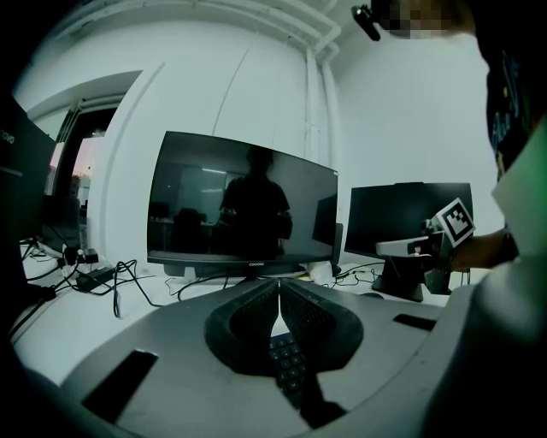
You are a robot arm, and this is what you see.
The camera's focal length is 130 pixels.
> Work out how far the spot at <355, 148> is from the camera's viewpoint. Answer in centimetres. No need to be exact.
Approximately 89 centimetres
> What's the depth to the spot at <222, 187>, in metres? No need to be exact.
Approximately 0.33 metres
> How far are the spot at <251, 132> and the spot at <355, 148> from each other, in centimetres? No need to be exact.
Approximately 83 centimetres
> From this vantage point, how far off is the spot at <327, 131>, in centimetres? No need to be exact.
Approximately 80 centimetres
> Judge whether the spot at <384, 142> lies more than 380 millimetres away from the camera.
Yep
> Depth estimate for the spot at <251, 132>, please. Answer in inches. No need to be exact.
Approximately 23 inches
